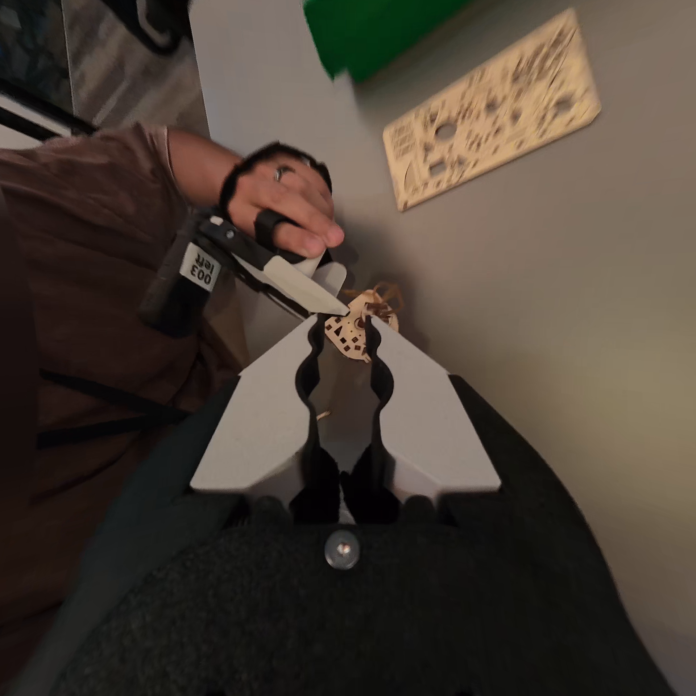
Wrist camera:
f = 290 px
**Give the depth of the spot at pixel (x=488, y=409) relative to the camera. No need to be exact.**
The z-distance from the camera to the spot at pixel (x=488, y=409) is 3 in.

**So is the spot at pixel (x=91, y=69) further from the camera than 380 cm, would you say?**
No

